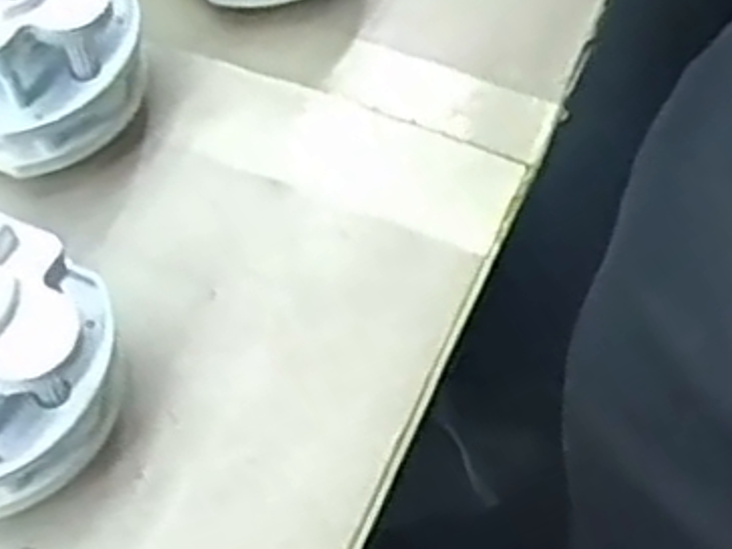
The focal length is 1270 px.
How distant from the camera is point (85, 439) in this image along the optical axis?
0.270m

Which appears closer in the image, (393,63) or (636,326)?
(636,326)

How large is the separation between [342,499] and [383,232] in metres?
0.073

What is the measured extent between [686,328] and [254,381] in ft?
0.331

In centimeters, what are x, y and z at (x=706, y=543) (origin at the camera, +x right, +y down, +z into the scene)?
(7.8, 6.1, 28.7)

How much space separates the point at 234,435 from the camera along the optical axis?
0.952 feet

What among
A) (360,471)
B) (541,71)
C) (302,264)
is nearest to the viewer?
(360,471)

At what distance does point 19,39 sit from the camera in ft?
0.962

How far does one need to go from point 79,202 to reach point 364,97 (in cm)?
8.1

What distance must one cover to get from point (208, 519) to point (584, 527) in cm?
13.0

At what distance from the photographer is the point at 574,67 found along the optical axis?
34.8cm

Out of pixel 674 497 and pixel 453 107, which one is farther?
pixel 453 107

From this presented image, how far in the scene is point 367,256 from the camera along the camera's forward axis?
31.8 centimetres

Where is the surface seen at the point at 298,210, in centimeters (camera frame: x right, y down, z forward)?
(-1.7, -1.7, 32.5)

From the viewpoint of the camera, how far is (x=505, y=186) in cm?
33.0

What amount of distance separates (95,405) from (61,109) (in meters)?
0.080

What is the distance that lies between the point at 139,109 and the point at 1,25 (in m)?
0.049

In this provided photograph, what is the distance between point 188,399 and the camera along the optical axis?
0.294 metres

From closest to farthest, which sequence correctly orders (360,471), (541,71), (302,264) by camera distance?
(360,471)
(302,264)
(541,71)

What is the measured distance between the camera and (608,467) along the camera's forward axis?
330mm

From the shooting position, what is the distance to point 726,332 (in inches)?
10.98

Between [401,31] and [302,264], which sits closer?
[302,264]

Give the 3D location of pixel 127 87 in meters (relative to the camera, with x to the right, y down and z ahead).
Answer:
(-0.060, -0.047, 0.320)
